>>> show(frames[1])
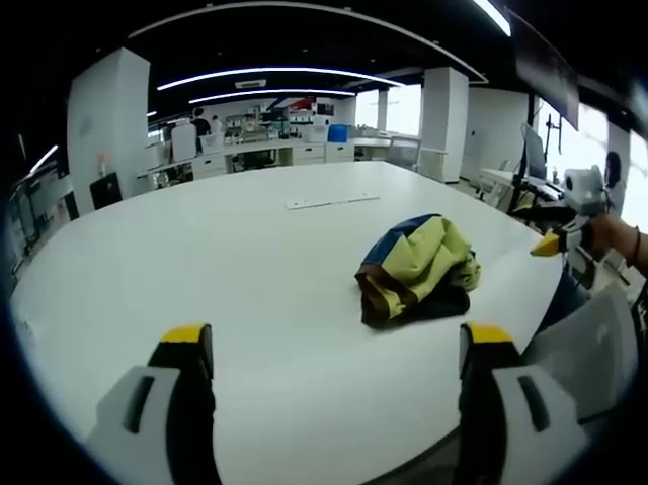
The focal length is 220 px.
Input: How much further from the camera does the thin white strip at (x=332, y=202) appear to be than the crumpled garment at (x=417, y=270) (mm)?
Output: 353 mm
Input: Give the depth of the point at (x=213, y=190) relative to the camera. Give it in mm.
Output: 767 mm
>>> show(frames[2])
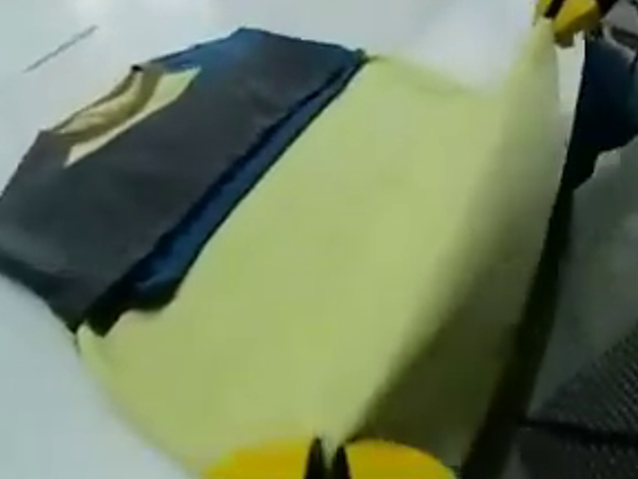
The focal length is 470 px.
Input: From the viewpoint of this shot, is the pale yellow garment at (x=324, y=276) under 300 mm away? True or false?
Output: True
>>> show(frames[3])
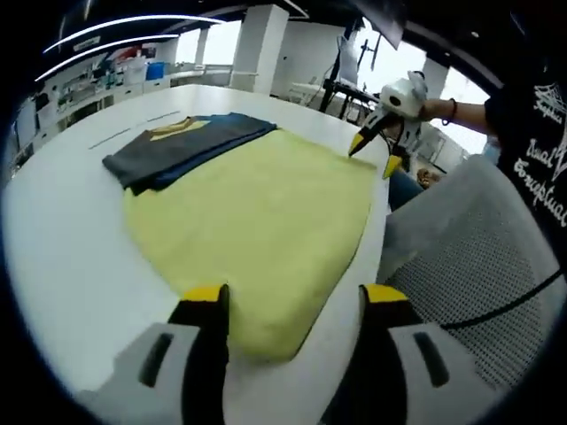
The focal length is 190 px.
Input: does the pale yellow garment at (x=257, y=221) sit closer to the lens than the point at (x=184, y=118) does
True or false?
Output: True
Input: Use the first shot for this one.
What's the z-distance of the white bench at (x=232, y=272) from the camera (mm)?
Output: 337 mm
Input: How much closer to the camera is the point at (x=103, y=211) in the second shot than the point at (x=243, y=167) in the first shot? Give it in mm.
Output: 2712 mm
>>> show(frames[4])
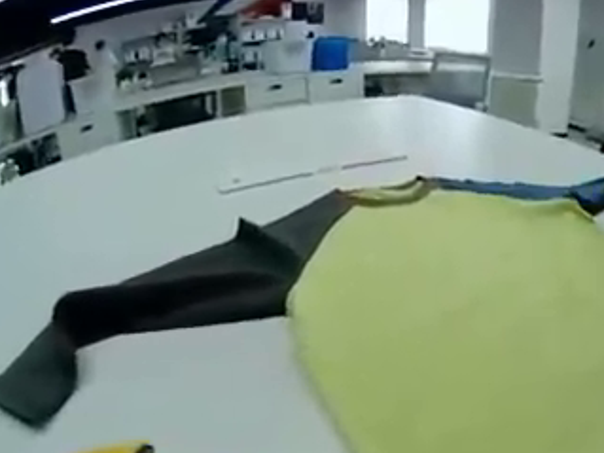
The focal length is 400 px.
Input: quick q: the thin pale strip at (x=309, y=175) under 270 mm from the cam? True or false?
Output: False
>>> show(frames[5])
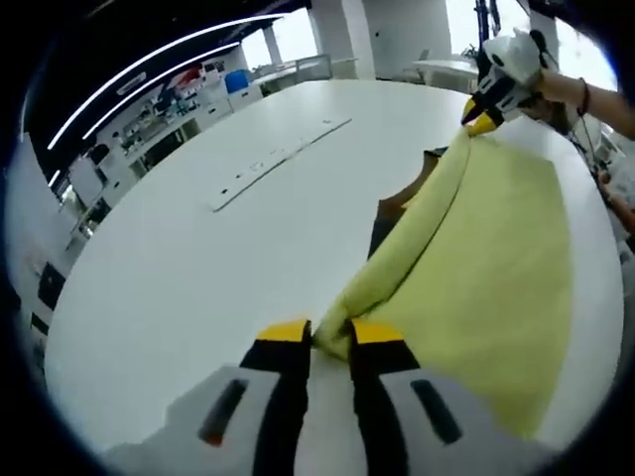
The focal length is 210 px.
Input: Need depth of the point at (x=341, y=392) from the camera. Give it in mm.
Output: 103 mm
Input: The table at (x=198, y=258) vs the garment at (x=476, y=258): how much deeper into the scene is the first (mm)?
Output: 66 mm
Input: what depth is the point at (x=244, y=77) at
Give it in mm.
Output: 1758 mm
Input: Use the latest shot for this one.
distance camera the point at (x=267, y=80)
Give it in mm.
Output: 1955 mm
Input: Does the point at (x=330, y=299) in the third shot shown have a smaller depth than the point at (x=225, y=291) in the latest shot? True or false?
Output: True
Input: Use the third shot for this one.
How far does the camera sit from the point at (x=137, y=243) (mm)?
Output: 130 mm
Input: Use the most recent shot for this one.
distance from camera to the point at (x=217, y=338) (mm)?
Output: 139 mm
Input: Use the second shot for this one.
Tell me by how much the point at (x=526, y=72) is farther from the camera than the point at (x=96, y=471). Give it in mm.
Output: 67 mm
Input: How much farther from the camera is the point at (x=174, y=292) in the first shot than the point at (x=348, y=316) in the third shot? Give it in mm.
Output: 146 mm
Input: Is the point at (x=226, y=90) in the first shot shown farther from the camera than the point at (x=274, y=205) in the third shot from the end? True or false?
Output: True
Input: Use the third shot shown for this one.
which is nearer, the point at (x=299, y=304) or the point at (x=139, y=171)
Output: The point at (x=299, y=304)
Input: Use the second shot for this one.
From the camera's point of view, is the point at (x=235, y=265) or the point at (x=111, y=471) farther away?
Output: The point at (x=235, y=265)
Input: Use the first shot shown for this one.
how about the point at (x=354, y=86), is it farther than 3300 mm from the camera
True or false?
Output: True
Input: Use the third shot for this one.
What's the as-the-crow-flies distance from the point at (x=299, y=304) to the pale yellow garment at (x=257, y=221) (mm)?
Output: 91 mm
